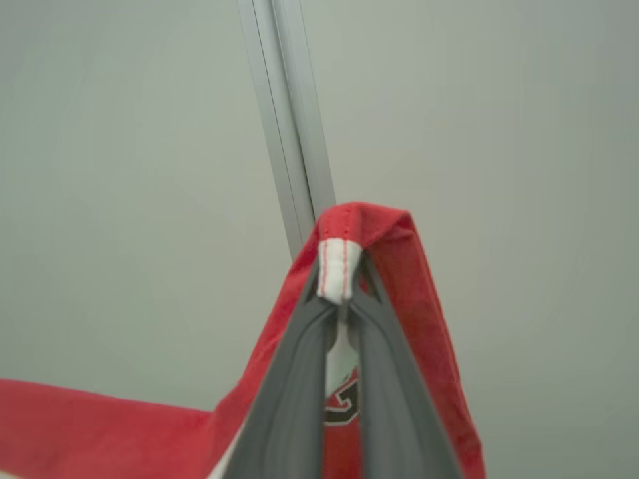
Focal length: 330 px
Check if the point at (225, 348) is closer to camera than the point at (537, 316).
no

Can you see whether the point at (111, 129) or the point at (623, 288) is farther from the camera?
the point at (111, 129)

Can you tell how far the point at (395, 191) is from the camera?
35.8cm

